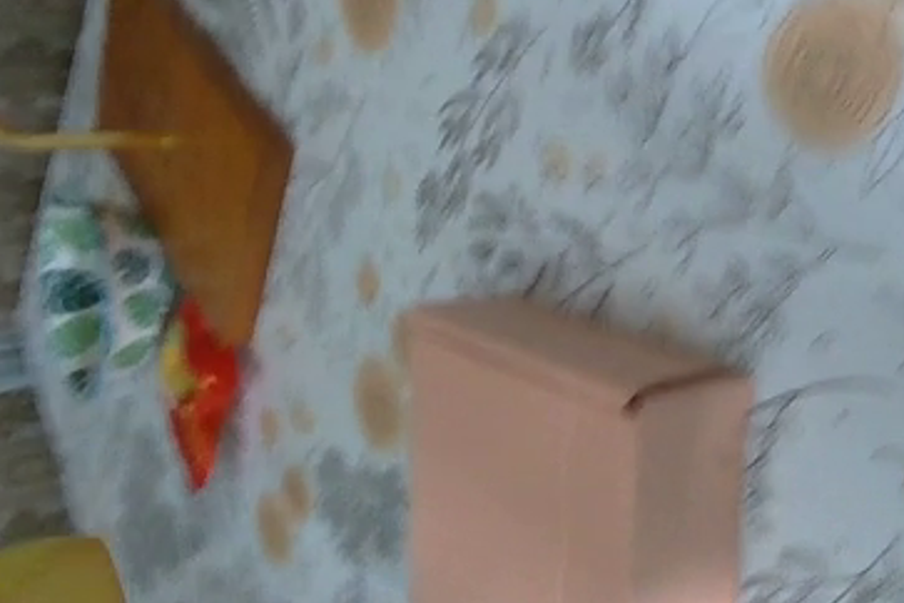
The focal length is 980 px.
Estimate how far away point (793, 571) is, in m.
0.264
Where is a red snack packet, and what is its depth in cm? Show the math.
Position in the image: (197, 360)
Edges: (200, 312), (200, 489)
Span in the image = 489 − 312 = 177 px
Physical span ≈ 9.6 cm
Depth = focal length × physical span / span in the image = 980 × 9.6 / 177 = 53.2 cm
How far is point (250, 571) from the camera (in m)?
0.540
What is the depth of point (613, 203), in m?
0.302
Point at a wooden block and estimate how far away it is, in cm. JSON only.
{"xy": [207, 190], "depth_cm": 48.6}
